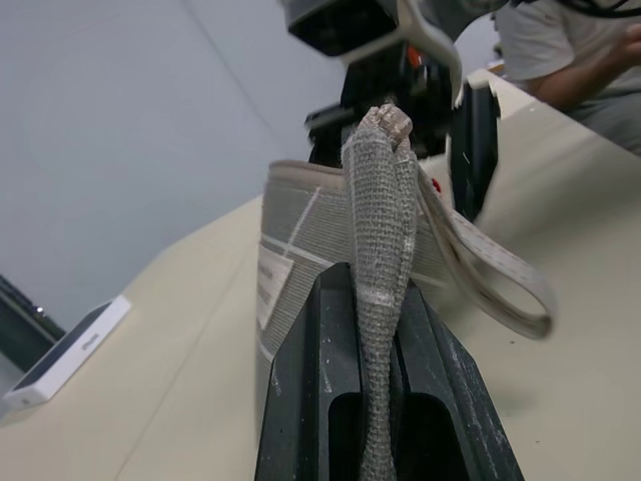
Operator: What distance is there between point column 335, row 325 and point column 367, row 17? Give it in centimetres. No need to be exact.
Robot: 14 cm.
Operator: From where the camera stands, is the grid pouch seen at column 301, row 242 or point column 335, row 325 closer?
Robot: Point column 335, row 325.
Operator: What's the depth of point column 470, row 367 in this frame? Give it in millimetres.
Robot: 66 mm.
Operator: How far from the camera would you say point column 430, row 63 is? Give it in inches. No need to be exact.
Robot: 7 in.
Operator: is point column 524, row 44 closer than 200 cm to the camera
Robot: Yes.
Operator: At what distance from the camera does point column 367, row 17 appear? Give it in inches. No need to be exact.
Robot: 6 in.
